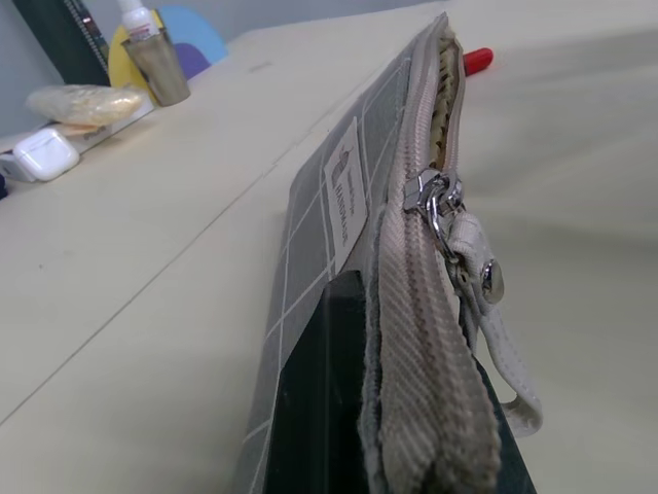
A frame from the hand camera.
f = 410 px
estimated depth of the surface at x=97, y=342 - 214mm
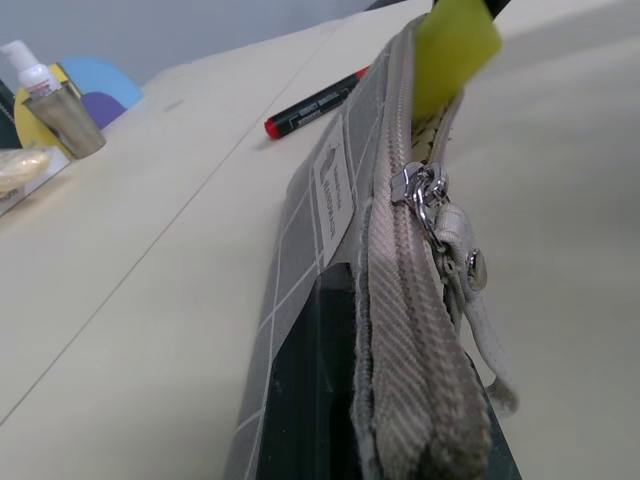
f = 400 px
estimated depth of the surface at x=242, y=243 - 241mm
